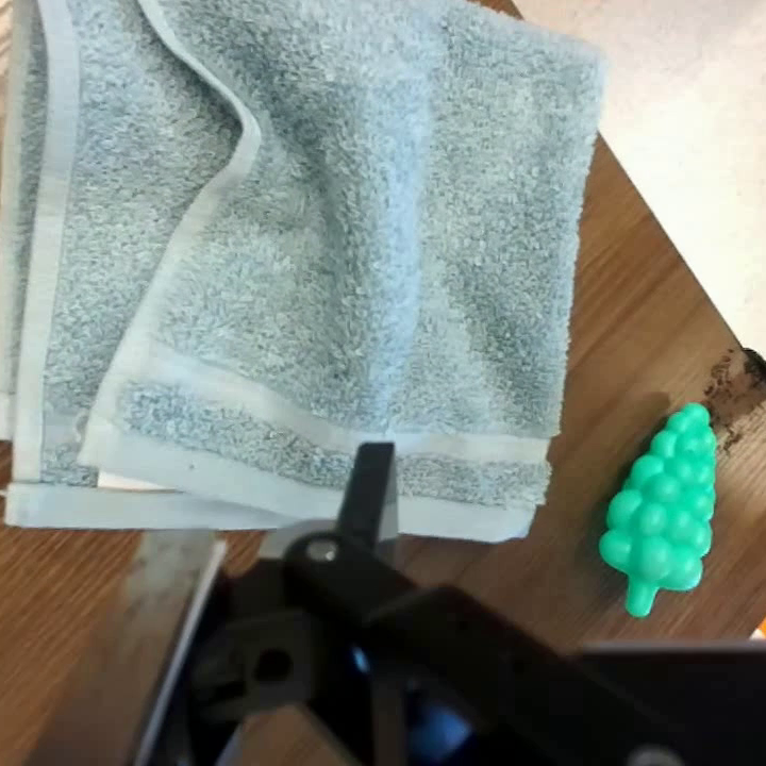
the grape toy aperture needed: 3.7 cm.
the grape toy maximum length: 8.5 cm.
the grape toy z-depth: 28.3 cm.
